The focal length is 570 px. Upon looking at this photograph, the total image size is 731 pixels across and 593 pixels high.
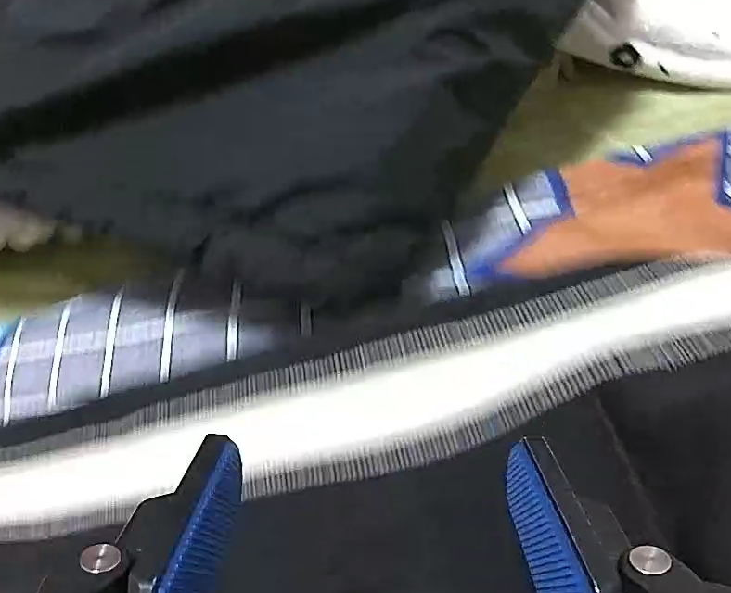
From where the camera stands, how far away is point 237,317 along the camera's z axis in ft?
1.038

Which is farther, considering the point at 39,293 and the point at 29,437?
the point at 39,293

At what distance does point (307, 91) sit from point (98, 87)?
0.125m

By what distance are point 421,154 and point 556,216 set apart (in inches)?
3.56

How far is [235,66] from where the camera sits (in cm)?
27.8

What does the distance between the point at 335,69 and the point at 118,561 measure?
25.1 centimetres

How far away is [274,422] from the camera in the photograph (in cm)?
22.7

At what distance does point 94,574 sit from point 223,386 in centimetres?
18.5

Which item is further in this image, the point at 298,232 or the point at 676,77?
the point at 676,77

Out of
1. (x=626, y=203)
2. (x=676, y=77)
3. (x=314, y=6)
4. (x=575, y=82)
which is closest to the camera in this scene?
(x=314, y=6)

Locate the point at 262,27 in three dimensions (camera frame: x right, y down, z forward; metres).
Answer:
(-0.053, -0.139, 0.268)

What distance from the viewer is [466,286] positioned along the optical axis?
0.294 m

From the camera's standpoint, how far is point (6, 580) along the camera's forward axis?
0.212 metres

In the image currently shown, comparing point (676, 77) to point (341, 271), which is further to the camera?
point (676, 77)

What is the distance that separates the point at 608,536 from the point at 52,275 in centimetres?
47.7

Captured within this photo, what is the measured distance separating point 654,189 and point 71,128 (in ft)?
1.120

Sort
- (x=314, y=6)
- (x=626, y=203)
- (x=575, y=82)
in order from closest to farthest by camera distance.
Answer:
(x=314, y=6) → (x=626, y=203) → (x=575, y=82)

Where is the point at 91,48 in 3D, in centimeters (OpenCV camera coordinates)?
(-16.2, -14.6, 28.7)

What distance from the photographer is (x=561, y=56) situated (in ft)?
1.487

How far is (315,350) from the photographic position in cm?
25.1

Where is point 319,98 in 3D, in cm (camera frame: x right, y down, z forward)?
(-2.3, -9.8, 27.1)

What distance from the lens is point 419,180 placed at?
273 millimetres

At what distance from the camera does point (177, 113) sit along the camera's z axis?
288 millimetres
